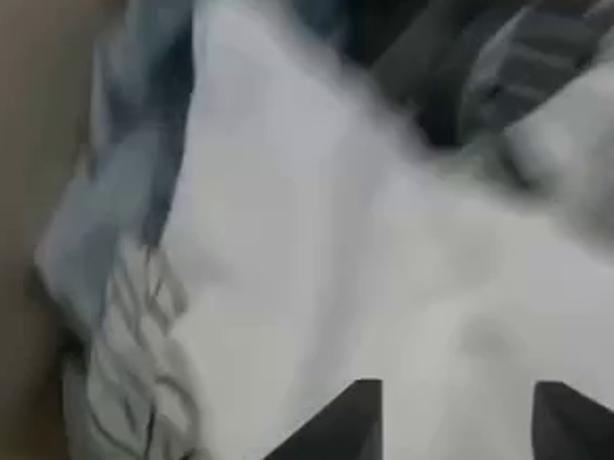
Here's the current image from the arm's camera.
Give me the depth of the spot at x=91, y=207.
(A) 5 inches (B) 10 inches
B
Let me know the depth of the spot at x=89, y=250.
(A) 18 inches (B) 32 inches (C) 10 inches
C
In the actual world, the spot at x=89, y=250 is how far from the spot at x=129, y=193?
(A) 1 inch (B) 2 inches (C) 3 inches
A
